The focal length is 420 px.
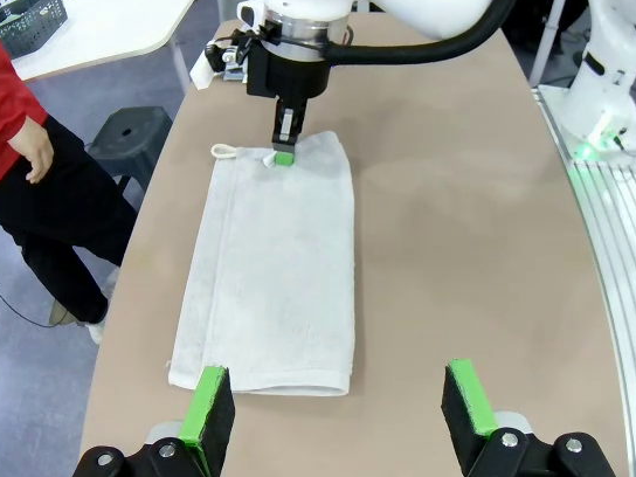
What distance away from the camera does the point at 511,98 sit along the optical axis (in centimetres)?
63.0

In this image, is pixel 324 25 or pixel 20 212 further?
pixel 20 212

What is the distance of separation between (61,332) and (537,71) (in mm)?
2477

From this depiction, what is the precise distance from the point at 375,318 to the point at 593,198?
1.776 feet

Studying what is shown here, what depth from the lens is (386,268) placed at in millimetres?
470

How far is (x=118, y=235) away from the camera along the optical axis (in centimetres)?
104.6

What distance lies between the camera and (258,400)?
398mm

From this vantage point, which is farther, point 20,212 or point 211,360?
point 20,212

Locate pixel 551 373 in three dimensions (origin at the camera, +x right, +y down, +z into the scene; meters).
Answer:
(0.246, 0.141, 0.385)

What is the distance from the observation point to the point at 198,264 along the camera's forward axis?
48.9 centimetres

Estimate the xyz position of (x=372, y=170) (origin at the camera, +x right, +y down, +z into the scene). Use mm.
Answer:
(71, -91, 554)

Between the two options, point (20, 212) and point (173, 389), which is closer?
point (173, 389)

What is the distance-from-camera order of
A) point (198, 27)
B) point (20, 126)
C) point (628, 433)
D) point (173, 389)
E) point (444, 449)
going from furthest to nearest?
1. point (198, 27)
2. point (20, 126)
3. point (628, 433)
4. point (173, 389)
5. point (444, 449)

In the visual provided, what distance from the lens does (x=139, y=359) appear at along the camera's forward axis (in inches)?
16.89

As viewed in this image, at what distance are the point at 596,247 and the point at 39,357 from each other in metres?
1.79

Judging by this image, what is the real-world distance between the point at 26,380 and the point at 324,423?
4.955 ft

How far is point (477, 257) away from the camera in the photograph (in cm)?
47.0

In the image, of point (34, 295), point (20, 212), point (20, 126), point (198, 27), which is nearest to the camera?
point (20, 126)

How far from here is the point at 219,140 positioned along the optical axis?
0.61 meters

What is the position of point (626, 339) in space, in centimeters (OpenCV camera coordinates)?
(48.3, 15.3, 52.9)

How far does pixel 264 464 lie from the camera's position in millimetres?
361

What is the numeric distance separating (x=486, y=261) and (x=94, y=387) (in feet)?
1.56

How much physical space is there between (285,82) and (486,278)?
308 mm
